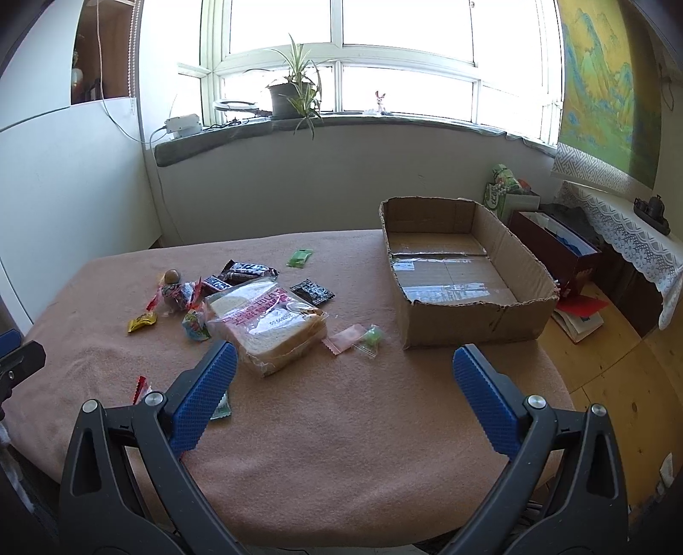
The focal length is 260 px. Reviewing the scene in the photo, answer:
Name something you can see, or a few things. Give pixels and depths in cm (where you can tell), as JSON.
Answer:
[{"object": "wooden floor", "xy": [585, 360]}, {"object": "pink blanket-covered table", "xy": [341, 427], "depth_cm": 17.5}, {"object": "black packet", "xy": [312, 291], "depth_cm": 30.6}, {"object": "potted plant", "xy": [294, 92]}, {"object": "yellow candy", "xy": [141, 321], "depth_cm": 25.5}, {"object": "dark red box", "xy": [555, 248], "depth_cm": 57.6}]

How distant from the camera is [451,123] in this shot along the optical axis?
2.311 ft

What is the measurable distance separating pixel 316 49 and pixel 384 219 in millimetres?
1329

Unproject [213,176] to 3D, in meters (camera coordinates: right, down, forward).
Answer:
(-0.404, -0.289, 0.716)

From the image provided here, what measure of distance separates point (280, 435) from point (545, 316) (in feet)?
0.855

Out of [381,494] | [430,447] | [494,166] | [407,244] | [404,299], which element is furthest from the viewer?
[494,166]

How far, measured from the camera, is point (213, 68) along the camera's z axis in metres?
1.027

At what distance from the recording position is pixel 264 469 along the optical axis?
0.142 metres

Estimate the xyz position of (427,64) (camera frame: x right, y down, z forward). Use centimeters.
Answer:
(50.2, -120.7, 114.2)

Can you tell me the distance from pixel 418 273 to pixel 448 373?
0.154 m

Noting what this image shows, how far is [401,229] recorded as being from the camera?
433 mm

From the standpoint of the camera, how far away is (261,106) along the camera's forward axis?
3.529 feet

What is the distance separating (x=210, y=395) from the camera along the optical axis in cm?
7.8

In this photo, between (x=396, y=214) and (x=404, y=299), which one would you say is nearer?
(x=404, y=299)

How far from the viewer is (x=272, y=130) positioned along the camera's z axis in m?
0.668

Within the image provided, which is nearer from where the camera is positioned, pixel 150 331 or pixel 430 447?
pixel 430 447

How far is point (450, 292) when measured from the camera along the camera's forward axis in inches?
11.76

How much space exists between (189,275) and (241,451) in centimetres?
28.6
